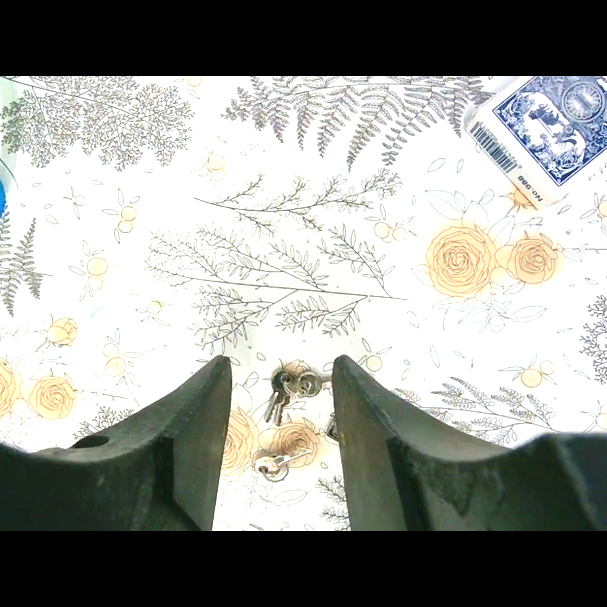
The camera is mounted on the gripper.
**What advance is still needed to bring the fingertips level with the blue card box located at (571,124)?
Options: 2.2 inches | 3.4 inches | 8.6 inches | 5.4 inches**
5.4 inches

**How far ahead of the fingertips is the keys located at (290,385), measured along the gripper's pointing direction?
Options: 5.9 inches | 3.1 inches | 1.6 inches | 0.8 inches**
1.6 inches

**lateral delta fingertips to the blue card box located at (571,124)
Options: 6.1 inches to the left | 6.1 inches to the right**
6.1 inches to the right

